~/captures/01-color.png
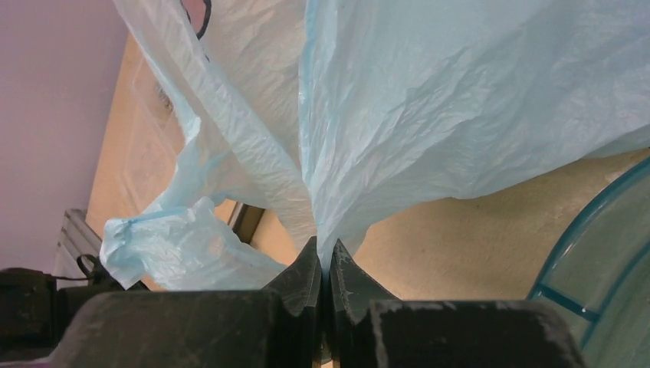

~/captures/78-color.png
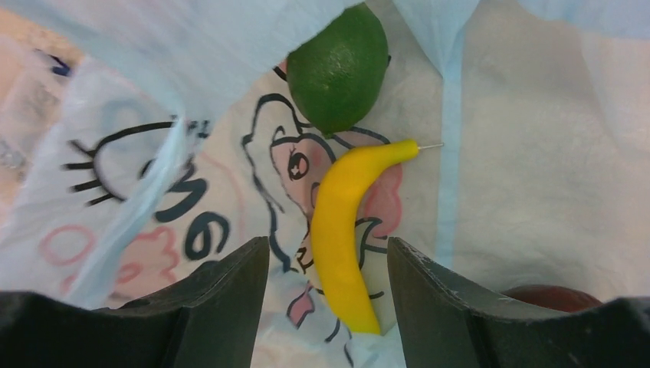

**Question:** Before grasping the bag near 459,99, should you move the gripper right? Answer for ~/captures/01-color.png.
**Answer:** yes

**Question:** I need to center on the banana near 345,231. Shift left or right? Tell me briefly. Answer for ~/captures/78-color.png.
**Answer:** Right, judging by the image.

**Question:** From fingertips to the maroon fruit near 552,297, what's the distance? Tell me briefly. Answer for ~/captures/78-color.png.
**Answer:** It's 0.17 m.

